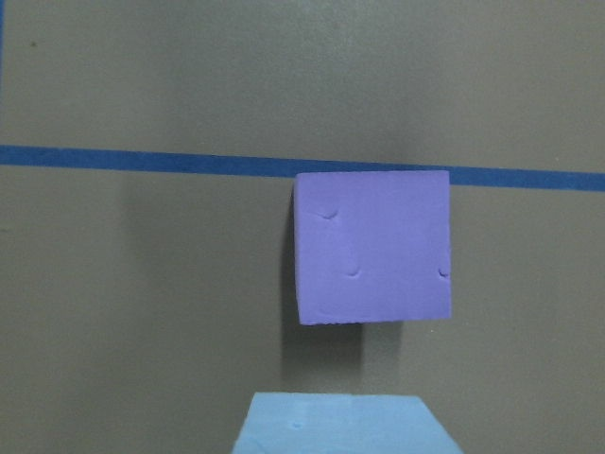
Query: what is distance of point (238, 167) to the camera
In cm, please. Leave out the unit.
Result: 22.7
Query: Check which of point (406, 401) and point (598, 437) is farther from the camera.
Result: point (598, 437)
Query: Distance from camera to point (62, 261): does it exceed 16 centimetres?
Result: yes
